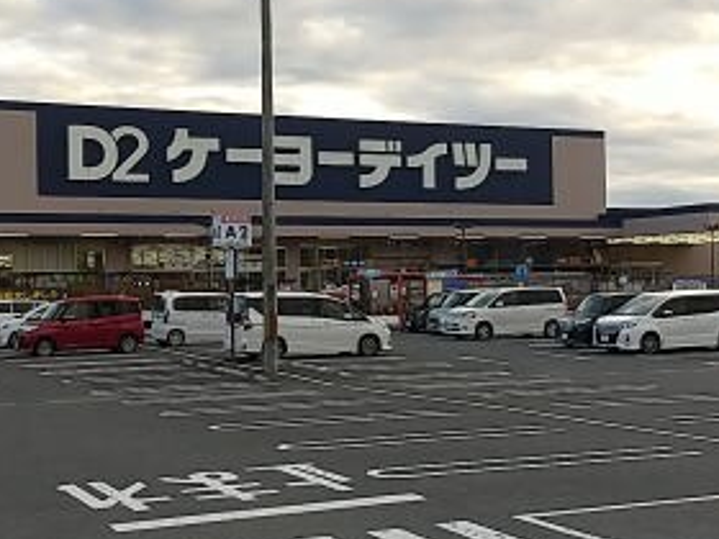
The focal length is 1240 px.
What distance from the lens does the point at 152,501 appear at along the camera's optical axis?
1173 cm

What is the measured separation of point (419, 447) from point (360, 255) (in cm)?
5988

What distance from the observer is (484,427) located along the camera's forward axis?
17.7 m

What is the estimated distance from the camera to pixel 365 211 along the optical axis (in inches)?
2834

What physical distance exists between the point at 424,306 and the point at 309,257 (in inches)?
1088

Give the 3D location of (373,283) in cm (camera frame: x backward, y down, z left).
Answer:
(-5808, 65, -64)

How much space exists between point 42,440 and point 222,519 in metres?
6.58

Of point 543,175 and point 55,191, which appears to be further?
point 543,175

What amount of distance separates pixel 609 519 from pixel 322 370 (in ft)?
60.1

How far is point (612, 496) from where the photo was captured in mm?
11982

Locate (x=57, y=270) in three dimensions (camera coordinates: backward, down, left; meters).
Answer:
(-66.76, 0.07, 16.46)

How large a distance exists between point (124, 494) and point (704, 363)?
70.1 feet

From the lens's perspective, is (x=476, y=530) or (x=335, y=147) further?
(x=335, y=147)

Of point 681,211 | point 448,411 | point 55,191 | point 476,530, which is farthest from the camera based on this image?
point 681,211

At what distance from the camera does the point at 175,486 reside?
1265cm

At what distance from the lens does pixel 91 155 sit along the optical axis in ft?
215

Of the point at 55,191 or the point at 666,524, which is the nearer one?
the point at 666,524

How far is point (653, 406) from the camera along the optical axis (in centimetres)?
2055

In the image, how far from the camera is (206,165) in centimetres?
6872

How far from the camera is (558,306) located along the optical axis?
44368 mm

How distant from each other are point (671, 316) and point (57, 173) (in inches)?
1536

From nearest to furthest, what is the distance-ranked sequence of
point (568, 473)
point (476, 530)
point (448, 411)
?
point (476, 530)
point (568, 473)
point (448, 411)

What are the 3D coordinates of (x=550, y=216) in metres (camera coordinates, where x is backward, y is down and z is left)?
(-77.96, -3.31, -11.93)
